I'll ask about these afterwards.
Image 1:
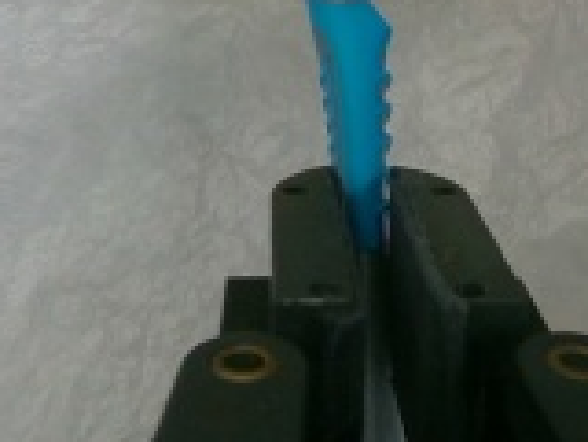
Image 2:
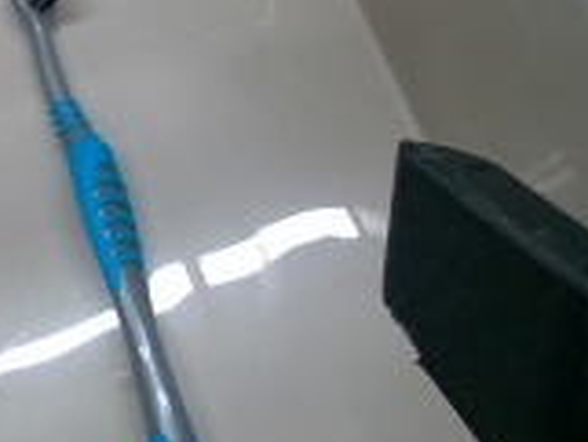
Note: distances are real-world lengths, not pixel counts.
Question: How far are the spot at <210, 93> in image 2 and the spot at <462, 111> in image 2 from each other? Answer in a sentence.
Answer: The Euclidean distance from the spot at <210, 93> in image 2 to the spot at <462, 111> in image 2 measures 6.0 centimeters.

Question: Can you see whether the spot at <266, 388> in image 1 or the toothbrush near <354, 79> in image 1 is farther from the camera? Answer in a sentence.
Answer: Between the spot at <266, 388> in image 1 and the toothbrush near <354, 79> in image 1, the more distant from the lens is the toothbrush near <354, 79> in image 1.

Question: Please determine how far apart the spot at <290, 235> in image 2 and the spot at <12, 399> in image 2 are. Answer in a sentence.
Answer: The real-world distance between the spot at <290, 235> in image 2 and the spot at <12, 399> in image 2 is approximately 7.5 centimeters.

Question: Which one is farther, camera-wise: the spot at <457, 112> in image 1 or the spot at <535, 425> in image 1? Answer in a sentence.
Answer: From the camera's viewpoint, the farther of the spot at <457, 112> in image 1 and the spot at <535, 425> in image 1 is the spot at <457, 112> in image 1.

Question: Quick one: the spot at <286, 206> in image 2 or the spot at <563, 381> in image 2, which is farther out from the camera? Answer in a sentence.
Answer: Comparing the spot at <563, 381> in image 2 with the spot at <286, 206> in image 2, the object at greater depth is the spot at <286, 206> in image 2.

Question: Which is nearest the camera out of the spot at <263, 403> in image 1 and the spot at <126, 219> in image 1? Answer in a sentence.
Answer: Checking the spot at <263, 403> in image 1 against the spot at <126, 219> in image 1, the one with less depth is the spot at <263, 403> in image 1.

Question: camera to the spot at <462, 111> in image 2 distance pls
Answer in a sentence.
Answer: As far as I can tell, the spot at <462, 111> in image 2 is 18.2 centimeters from the camera.

